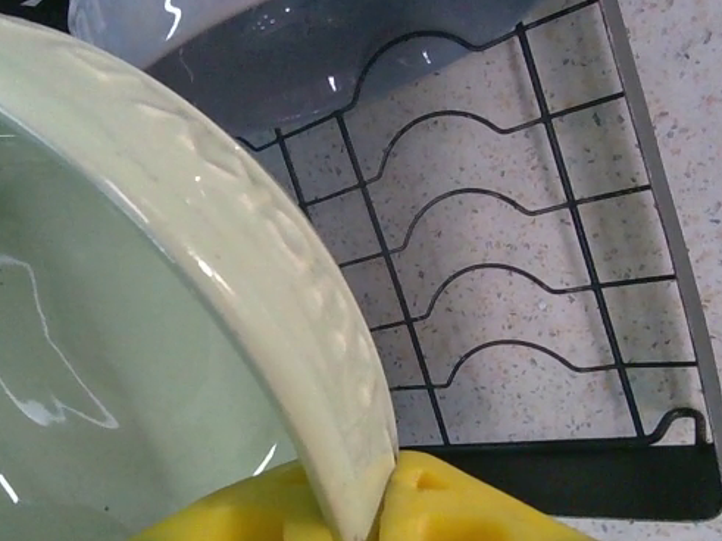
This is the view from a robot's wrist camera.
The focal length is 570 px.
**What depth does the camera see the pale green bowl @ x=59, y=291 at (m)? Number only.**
0.133

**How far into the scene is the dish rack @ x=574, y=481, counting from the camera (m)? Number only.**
0.231

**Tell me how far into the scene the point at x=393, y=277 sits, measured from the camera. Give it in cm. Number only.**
30.6

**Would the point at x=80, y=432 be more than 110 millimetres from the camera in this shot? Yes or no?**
yes

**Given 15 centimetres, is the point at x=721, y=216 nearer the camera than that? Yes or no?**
no

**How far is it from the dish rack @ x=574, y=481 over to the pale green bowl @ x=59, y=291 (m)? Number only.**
0.202

